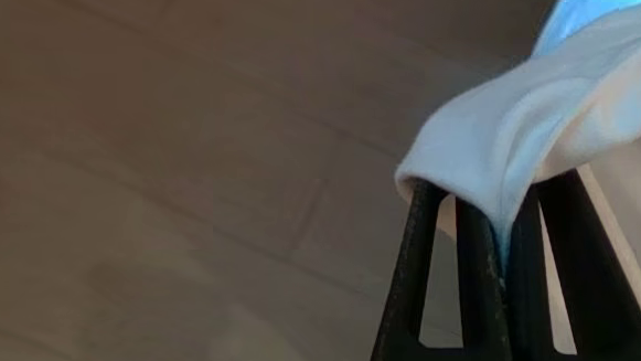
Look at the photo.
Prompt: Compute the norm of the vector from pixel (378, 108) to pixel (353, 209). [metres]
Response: About 0.166 metres apart.

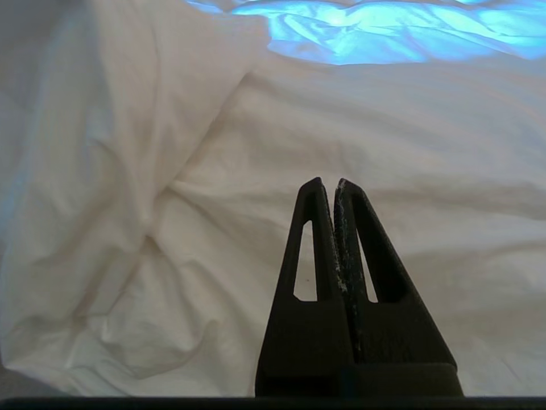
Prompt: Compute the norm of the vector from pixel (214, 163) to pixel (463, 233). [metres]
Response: About 0.240 metres apart.

